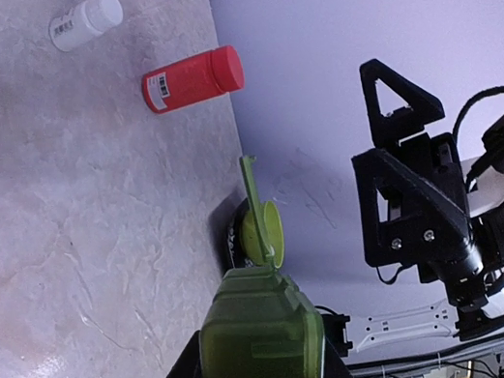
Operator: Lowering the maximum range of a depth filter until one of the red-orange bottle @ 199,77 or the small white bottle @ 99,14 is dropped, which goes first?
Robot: the red-orange bottle
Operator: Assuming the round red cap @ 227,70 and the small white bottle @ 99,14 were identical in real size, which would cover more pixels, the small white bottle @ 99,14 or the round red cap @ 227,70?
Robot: the small white bottle
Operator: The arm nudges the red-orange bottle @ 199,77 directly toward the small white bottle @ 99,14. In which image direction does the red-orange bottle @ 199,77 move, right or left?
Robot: left
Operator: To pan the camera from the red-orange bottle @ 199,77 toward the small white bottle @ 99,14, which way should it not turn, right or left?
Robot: right
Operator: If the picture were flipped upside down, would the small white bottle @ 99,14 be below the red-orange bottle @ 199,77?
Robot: yes
